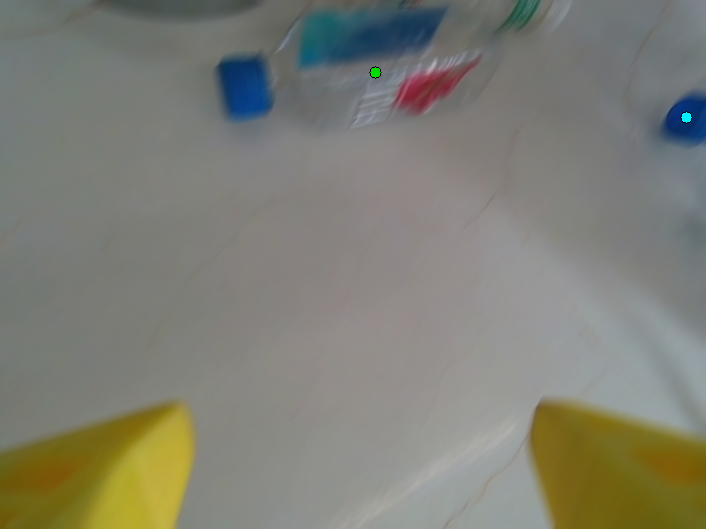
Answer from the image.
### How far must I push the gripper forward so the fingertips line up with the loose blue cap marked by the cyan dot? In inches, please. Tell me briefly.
10.3 in forward.

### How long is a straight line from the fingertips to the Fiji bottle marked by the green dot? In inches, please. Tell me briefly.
Around 7.6 in to the Fiji bottle marked by the green dot.

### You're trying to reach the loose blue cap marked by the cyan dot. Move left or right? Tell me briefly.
My answer: right.

